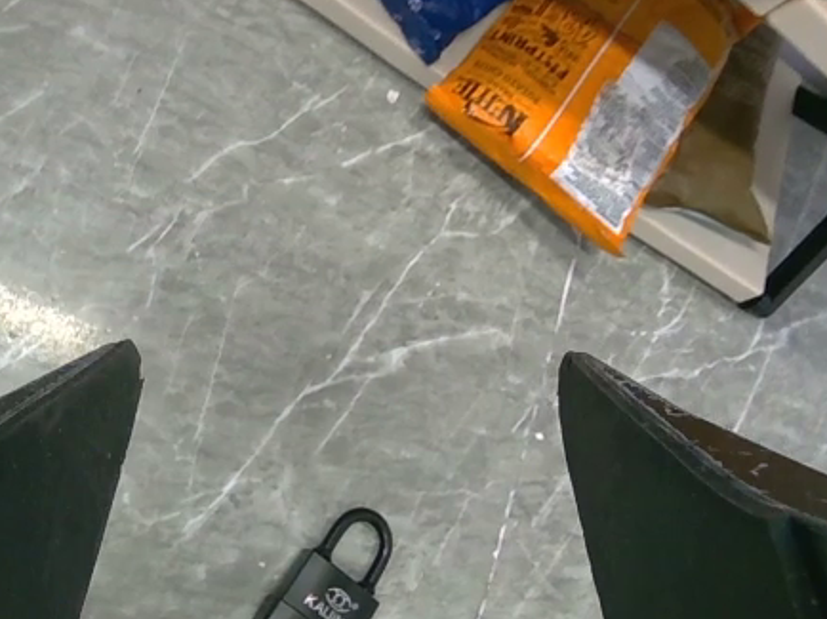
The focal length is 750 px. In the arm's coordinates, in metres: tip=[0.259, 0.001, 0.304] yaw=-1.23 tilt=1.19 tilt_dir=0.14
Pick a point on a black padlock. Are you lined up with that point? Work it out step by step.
Black padlock: at (328, 597)
Going straight down, the gripper lands at: (125, 428)
Error right in the image ≈ 0.112 m
Error up in the image ≈ -0.088 m
Image right, in the arm's axes = (cos(yaw), sin(yaw)) = (cos(-1.23), sin(-1.23)) = (0.334, -0.942)
Image up, in the arm's axes = (-sin(yaw), cos(yaw)) = (0.942, 0.334)
Move = error right · image right + error up · image up = 0.112 · (0.334, -0.942) + (-0.088) · (0.942, 0.334) = (-0.045, -0.135) m
Goal = tip + move = (0.259, 0.001) + (-0.045, -0.135) = (0.214, -0.134) m
Length of the move = √((-0.045)² + (-0.135)²) = 0.142 m
Lined up (within 0.02 m)? 0.142 ≥ 0.02, so no
